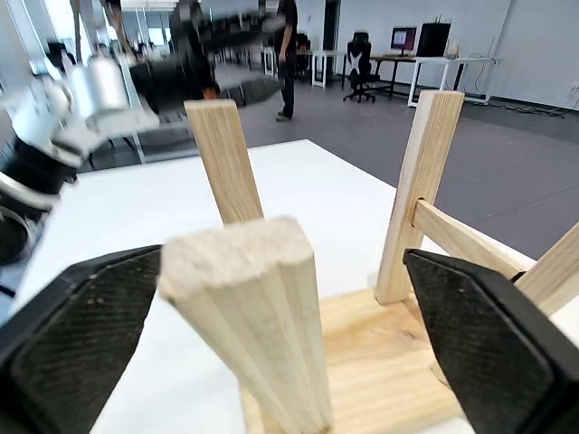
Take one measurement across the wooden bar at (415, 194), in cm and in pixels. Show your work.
True size ~ 21.6 cm
Edge pixels: (387, 302), (443, 91)
Size in the image = sqrt((443 - 387)**2 + (302 - 91)**2) = 218 px
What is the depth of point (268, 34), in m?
0.229
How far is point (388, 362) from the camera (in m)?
0.258
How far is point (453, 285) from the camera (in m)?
0.073
